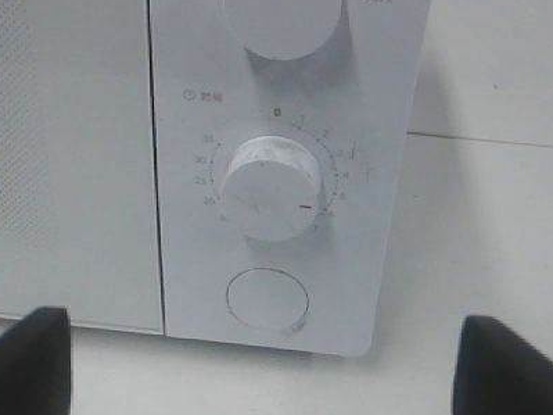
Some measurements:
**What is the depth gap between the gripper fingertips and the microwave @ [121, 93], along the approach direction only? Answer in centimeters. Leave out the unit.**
14.6

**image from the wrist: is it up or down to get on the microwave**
up

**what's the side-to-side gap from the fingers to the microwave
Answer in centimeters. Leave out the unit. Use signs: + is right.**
-5.1

